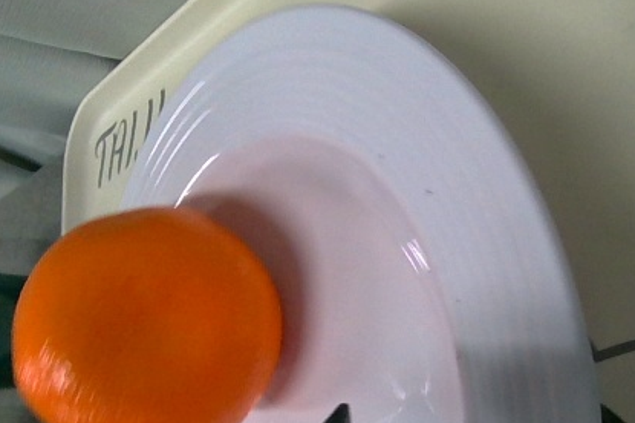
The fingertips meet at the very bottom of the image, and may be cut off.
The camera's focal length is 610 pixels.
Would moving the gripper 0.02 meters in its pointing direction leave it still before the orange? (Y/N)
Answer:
Y
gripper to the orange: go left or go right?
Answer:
Should be left.
